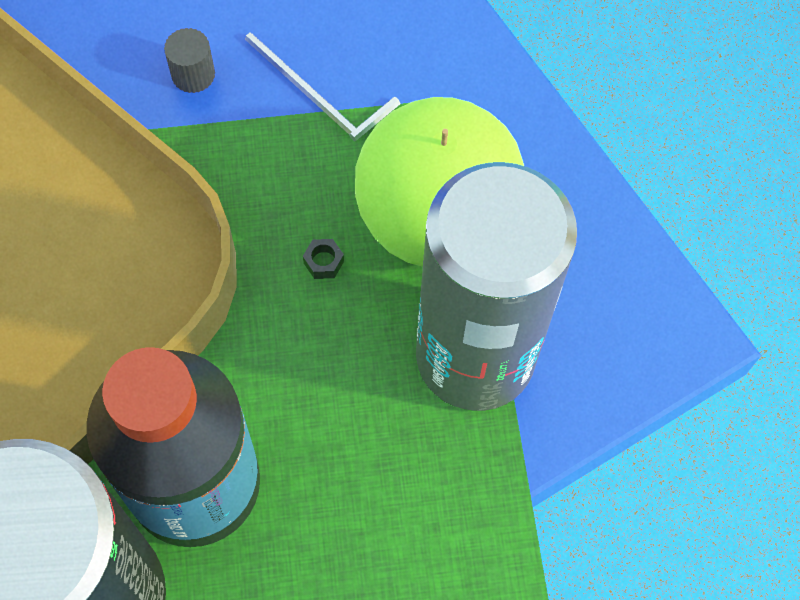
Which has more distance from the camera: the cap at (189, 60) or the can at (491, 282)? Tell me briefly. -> The more distant is the cap.
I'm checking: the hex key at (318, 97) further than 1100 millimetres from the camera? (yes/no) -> No
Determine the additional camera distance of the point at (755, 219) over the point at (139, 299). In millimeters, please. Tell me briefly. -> The point at (755, 219) sits 1014 millimetres further back.
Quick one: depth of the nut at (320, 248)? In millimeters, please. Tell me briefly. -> Depth: 583 millimetres.
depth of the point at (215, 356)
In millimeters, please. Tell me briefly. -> The depth is 566 millimetres.
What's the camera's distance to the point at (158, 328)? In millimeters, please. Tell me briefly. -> Around 568 millimetres.
